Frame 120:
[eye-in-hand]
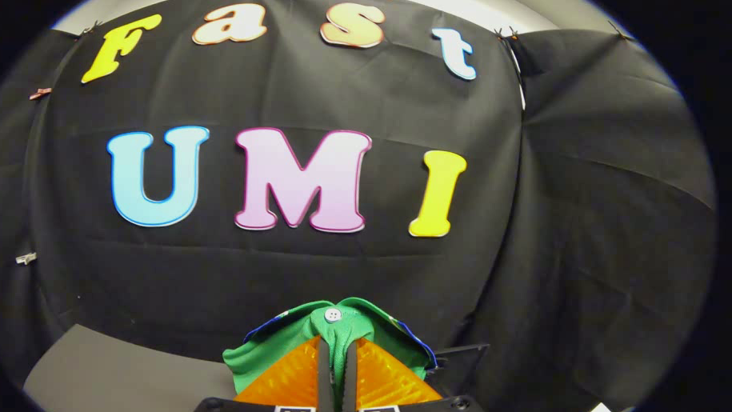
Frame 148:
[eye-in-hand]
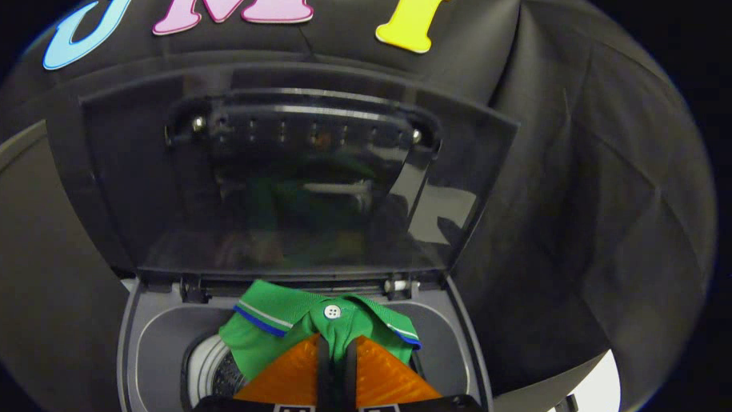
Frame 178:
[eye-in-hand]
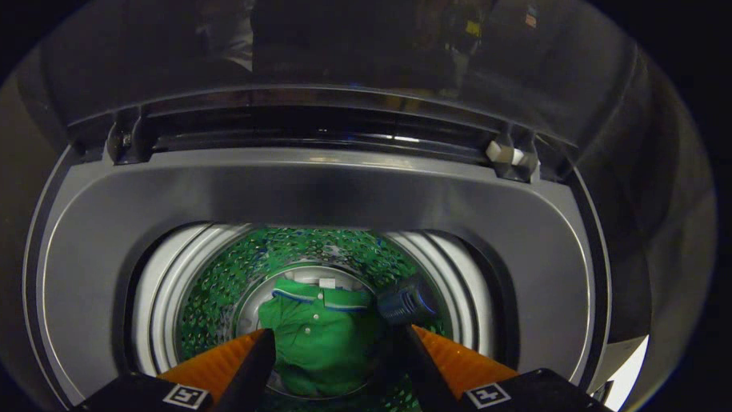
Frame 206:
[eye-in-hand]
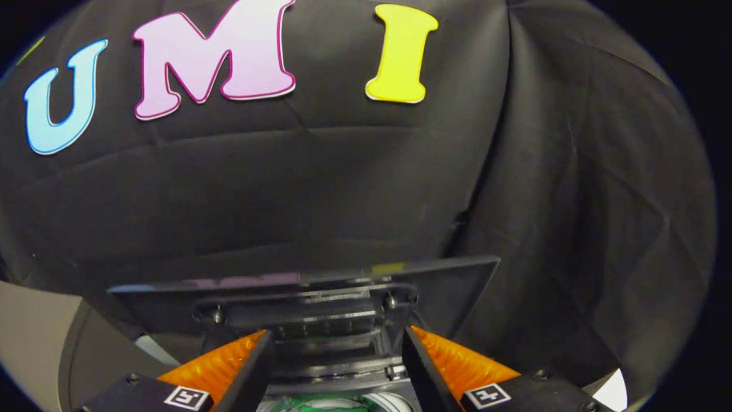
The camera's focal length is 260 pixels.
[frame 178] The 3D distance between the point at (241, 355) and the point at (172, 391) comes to 53 mm.
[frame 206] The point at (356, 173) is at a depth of 623 mm.
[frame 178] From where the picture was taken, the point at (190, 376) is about 69 mm away.
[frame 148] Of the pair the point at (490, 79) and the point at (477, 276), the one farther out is the point at (477, 276).
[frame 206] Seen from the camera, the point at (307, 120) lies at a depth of 528 mm.
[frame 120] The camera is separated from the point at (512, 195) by 848 mm.
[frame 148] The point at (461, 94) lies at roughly 636 mm from the camera.
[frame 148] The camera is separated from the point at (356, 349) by 114 mm.
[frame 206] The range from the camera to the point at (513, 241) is 650 mm.
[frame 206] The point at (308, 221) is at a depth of 648 mm.
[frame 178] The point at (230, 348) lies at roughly 104 mm from the camera.
